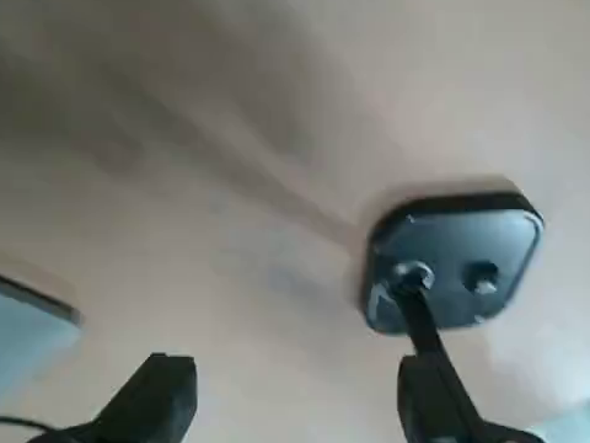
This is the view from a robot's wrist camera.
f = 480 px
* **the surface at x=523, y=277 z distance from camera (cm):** 34
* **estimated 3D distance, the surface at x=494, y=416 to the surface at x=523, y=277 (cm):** 29
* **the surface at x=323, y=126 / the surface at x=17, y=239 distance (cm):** 18
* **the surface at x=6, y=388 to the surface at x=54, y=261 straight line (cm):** 12
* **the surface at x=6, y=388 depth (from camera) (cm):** 34
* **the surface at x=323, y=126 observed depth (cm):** 25
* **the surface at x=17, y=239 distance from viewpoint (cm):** 27
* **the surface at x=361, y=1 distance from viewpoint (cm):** 21
